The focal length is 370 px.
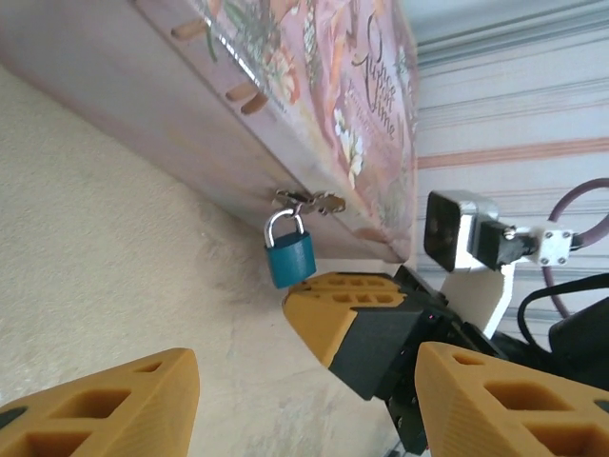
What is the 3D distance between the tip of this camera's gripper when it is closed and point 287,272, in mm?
90

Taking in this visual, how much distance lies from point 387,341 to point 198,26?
0.522 feet

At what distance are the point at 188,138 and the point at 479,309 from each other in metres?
0.172

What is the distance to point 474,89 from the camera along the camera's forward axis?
0.749m

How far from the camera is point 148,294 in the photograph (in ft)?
0.581

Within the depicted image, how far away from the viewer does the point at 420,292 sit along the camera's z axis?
210mm

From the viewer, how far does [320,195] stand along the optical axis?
181 mm

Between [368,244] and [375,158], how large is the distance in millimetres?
55

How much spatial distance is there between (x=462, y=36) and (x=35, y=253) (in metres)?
0.853

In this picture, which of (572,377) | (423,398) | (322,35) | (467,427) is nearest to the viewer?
(467,427)

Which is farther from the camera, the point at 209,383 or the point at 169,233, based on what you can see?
the point at 209,383

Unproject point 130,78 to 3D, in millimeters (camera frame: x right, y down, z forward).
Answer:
(-56, -49, 122)

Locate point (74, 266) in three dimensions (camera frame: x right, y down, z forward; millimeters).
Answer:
(-90, 15, 146)

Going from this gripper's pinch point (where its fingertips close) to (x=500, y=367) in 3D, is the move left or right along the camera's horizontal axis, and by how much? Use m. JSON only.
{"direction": "right", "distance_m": 0.039}

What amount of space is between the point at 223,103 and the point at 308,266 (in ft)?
0.296

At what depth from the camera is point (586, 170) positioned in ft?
2.130

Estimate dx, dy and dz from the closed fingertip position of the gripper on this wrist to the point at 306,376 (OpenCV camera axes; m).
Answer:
(0.003, 0.090, 0.222)

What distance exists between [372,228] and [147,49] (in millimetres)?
146

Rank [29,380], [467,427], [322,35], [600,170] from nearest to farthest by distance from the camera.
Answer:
[467,427] < [29,380] < [322,35] < [600,170]

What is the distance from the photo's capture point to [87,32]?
10.6 centimetres

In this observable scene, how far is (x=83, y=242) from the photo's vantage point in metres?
0.149

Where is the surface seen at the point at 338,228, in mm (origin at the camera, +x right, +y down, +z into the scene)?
(22, 0, 218)

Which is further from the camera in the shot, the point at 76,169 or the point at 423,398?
the point at 76,169

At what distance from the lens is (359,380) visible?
19.2 cm

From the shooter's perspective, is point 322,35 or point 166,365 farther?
point 322,35

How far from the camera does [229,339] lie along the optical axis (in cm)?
22.8

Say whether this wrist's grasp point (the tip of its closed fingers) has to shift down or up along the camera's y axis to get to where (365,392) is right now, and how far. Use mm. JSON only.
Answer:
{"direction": "down", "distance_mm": 52}
